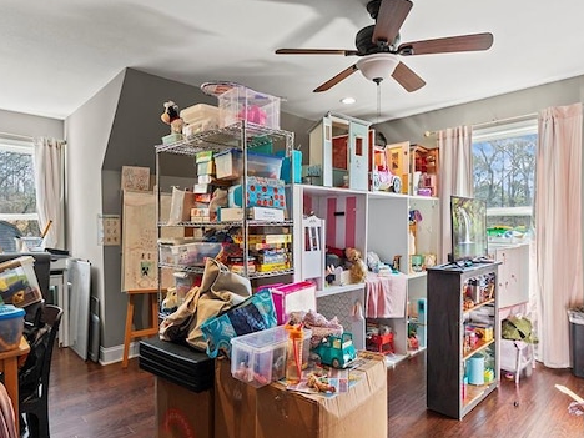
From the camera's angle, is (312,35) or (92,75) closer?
(312,35)

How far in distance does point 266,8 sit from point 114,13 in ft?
3.08

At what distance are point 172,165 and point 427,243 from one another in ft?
9.48

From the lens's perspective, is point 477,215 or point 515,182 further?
point 515,182

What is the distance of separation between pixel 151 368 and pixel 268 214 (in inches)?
43.1

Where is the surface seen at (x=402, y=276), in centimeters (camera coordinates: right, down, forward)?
(100, 52, 351)

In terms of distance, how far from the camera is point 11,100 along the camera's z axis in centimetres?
430

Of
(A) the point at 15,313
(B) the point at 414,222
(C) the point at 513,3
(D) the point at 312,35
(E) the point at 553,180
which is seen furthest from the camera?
(B) the point at 414,222

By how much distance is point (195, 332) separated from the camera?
2032mm

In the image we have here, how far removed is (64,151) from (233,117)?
10.8ft

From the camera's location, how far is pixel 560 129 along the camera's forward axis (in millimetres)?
3495

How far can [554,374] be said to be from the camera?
3.26 m

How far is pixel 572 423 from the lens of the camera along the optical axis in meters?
2.40

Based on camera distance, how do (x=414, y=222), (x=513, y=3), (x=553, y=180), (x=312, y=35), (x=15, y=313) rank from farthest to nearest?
(x=414, y=222) → (x=553, y=180) → (x=312, y=35) → (x=513, y=3) → (x=15, y=313)

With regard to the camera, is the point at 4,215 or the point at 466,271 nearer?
the point at 466,271

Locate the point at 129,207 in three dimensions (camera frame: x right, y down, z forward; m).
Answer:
(-1.51, -0.09, 3.76)

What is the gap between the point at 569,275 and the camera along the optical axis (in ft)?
11.2

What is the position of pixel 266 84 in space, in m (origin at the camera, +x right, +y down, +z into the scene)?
(-0.23, -1.26, 3.83)

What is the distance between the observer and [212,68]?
3.46 m

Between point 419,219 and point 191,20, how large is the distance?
2.94m

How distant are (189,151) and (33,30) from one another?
4.08 feet

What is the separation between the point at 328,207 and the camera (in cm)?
355

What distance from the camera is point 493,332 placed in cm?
298
